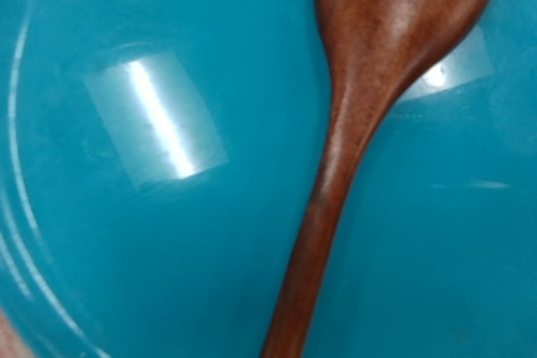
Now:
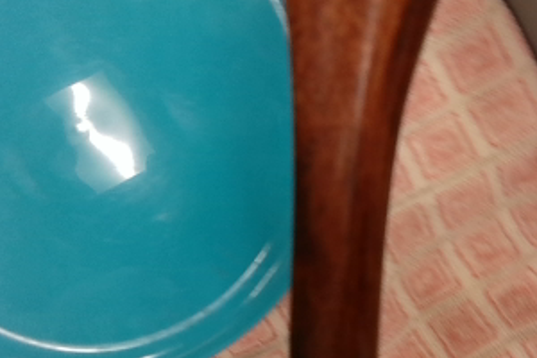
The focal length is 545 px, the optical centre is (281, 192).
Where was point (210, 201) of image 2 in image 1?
[457, 236]
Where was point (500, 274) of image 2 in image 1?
out of view
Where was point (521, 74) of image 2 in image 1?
out of view
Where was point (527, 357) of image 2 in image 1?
out of view
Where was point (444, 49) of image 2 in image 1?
out of view
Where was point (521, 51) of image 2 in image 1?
out of view
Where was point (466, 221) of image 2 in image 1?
out of view
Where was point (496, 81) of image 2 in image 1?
out of view
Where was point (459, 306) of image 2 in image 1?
out of view
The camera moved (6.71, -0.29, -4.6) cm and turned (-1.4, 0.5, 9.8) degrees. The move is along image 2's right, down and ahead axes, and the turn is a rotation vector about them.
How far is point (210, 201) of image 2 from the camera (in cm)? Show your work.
In image 1: (457, 236)
Lens distortion: small
Without the rotation = (457, 236) rotated by (1.4, -0.5, -9.8) degrees = (455, 193)
Disparity in x = 455 - 210 = 245 px
Pixels from centre = 455 - 281 = 174 px
Depth = (focal length * move right - pixels from centre * move ahead) / disparity = (545 * 6.71 - 174 * (-4.6)) / 245 = (3656.95 - (-800.4)) / 245 = 4457.35 / 245 = 18.2 cm
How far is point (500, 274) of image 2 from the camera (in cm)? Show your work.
In image 1: out of view, so can't triangulate
Estimated depth: about 18.6 cm
